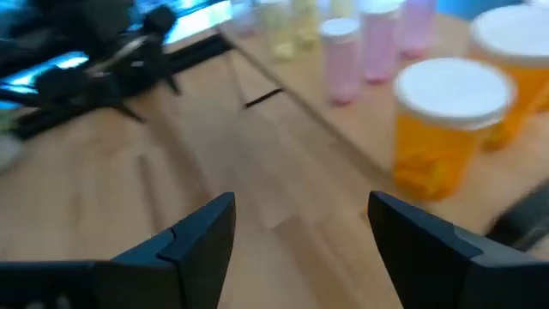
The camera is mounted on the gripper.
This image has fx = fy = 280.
Considering the white-capped pink bottle @ column 380, row 14 and the pale yellow bottle @ column 277, row 25, the one nearest the gripper tips turns out to be the white-capped pink bottle.
Centering the tool tip on the white cap @ column 455, row 91 calls for a sideways translation of 7 cm to the right.
The depth of the white cap @ column 455, row 91 is 12 cm.
